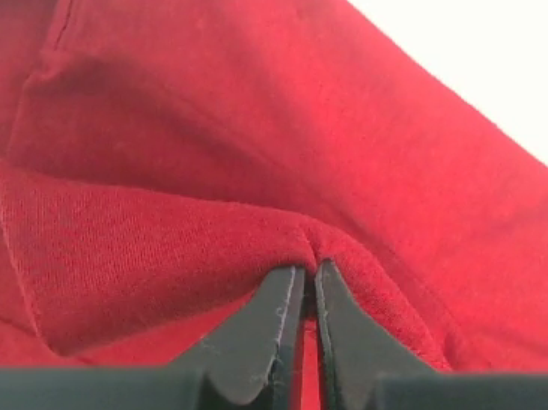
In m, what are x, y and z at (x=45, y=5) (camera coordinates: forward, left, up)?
(0.186, 0.071, 0.062)

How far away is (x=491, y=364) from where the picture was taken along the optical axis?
0.808 ft

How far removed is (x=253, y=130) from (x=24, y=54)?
0.076 m

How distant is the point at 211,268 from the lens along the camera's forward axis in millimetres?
152

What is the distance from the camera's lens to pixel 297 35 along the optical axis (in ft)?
0.648

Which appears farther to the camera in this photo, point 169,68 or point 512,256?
point 512,256

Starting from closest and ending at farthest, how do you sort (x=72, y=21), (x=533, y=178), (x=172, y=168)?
(x=72, y=21)
(x=172, y=168)
(x=533, y=178)

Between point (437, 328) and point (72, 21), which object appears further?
point (437, 328)

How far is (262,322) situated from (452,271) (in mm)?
150

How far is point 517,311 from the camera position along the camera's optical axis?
0.240 meters

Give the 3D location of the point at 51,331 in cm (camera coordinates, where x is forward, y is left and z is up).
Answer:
(15.7, 5.8, -3.3)

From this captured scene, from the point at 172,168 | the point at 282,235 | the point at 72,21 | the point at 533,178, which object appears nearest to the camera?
the point at 282,235

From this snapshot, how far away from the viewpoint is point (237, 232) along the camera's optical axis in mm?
158

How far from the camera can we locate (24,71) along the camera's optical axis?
190mm

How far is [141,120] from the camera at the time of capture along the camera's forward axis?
0.197 meters

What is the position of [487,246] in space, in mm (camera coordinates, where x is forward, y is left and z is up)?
(230, -85, -16)

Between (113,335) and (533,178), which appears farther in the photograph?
(533,178)

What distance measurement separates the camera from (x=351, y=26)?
0.660 feet

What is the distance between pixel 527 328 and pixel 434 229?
0.066 metres

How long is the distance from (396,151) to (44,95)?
121 millimetres

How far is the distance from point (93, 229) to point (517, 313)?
0.574 feet

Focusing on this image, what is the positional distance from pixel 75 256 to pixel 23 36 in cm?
7.9

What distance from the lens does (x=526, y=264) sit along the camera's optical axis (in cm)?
23.4
